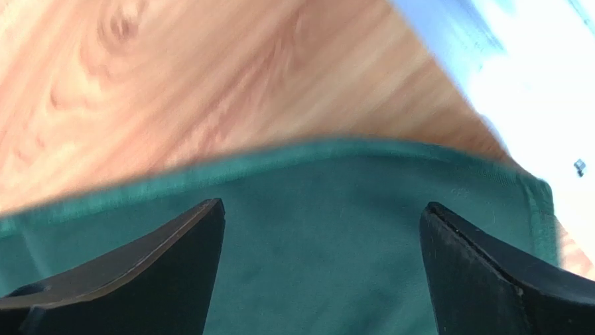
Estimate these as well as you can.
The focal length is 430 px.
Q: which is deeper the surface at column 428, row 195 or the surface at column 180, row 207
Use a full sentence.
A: Between the surface at column 428, row 195 and the surface at column 180, row 207, the greater distance from the camera belongs to the surface at column 180, row 207.
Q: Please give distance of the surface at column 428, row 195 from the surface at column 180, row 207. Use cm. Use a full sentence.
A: Going straight from the surface at column 428, row 195 to the surface at column 180, row 207 covers 10.5 cm.
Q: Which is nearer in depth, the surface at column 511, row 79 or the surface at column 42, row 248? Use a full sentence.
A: Comparing the surface at column 511, row 79 and the surface at column 42, row 248, the smaller distance from the camera belongs to the surface at column 511, row 79.
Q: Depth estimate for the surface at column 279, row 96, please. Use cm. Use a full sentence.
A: The image puts the surface at column 279, row 96 at a depth of 16.5 cm.
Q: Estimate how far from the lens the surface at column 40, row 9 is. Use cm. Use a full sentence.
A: The depth at the surface at column 40, row 9 is 17.6 cm.
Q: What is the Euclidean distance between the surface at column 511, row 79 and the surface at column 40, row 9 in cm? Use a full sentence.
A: From the surface at column 511, row 79 to the surface at column 40, row 9 it is 18.5 cm.
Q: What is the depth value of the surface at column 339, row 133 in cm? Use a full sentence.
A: Looking through the camera, the surface at column 339, row 133 is about 16.4 cm away.
